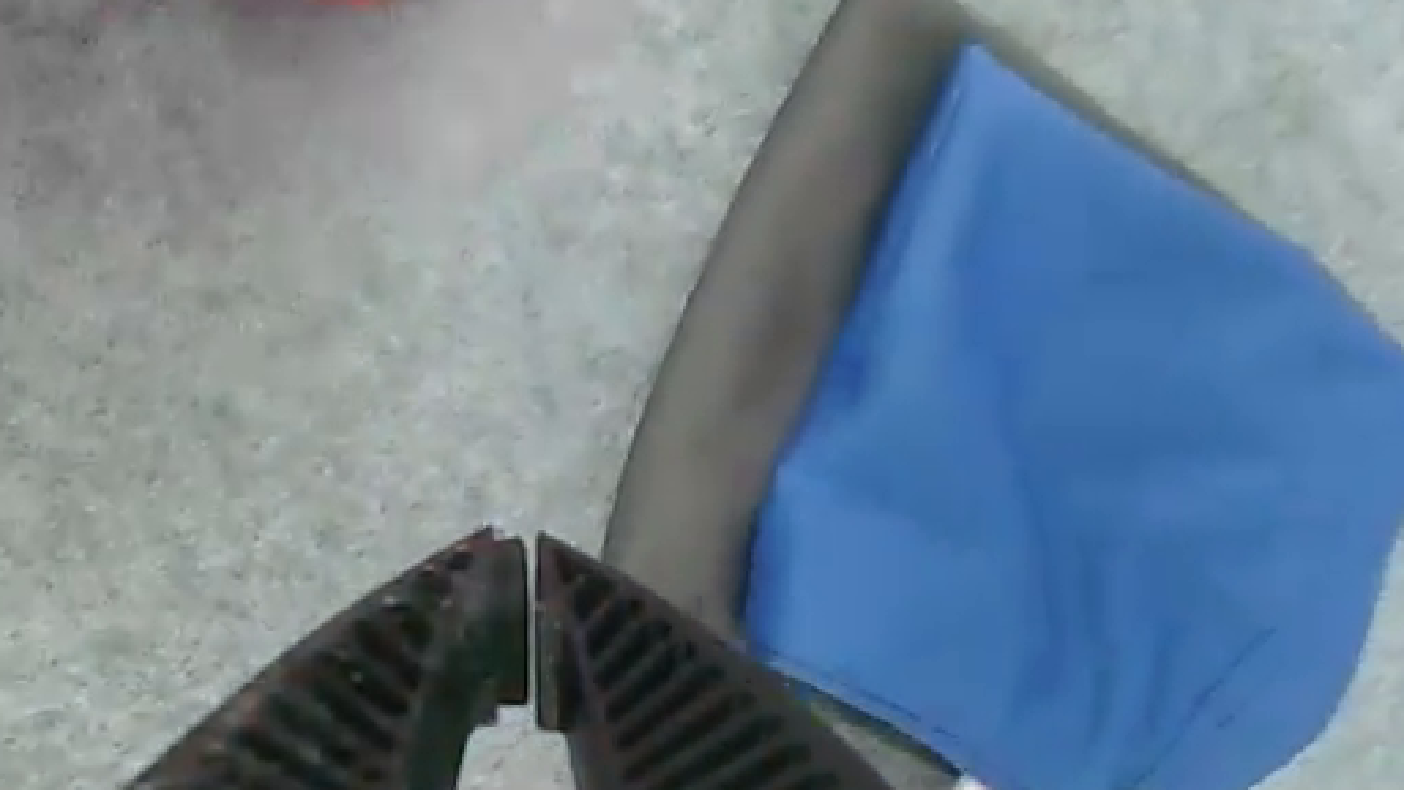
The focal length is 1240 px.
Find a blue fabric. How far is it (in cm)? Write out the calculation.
Pixel: (1102, 474)
Edges: (933, 746), (1245, 217)
Size in the image = √((1245 − 933)² + (746 − 217)²) = 614 px
True size ≈ 14.3 cm
Distance = focal length × true size ÷ size in the image = 1240 × 14.3 ÷ 614 = 28.9 cm
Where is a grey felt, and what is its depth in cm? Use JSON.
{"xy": [173, 296], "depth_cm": 26.0}
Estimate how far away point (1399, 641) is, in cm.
36.0
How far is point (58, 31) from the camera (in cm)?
24.6
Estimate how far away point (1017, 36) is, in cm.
29.9
